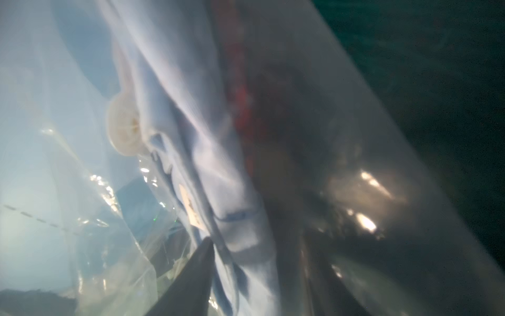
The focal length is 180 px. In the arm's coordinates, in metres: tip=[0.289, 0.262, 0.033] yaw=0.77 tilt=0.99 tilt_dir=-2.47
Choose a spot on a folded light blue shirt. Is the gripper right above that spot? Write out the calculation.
Folded light blue shirt: at (191, 137)
Going straight down, the gripper lands at: (252, 254)
Gap right in the picture ≈ -0.021 m
Gap up in the picture ≈ 0.059 m
Picture right, in the arm's axes = (cos(yaw), sin(yaw)) = (cos(0.77), sin(0.77)) = (0.718, 0.696)
Picture up, in the arm's axes = (-sin(yaw), cos(yaw)) = (-0.696, 0.718)
Move = gap right × picture right + gap up × picture up = -0.021 × (0.718, 0.696) + 0.059 × (-0.696, 0.718) = (-0.056, 0.028) m
New position = tip + move = (0.289, 0.262) + (-0.056, 0.028) = (0.233, 0.290) m
Distance to move = √((-0.056)² + 0.028²) = 0.063 m
Lined up (within 0.02 m)? 0.063 ≥ 0.02, so no
